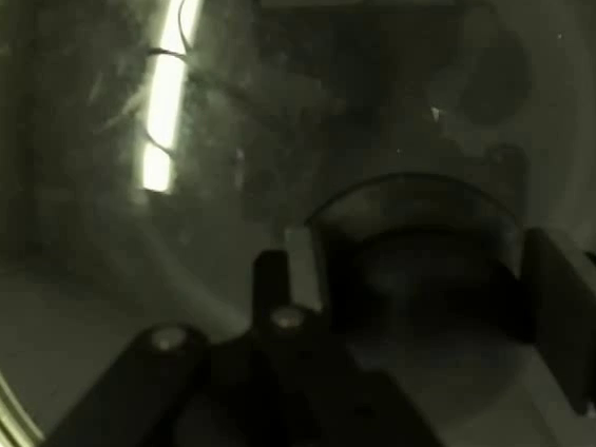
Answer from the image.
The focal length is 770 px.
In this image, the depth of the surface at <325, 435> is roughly 95 mm.
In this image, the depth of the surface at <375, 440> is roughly 93 mm.
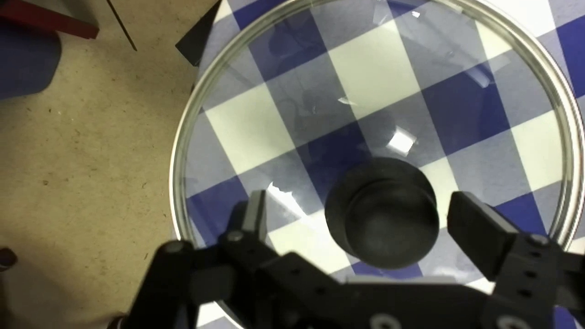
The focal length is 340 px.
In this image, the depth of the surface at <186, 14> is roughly 956 mm.
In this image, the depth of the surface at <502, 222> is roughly 130 mm.
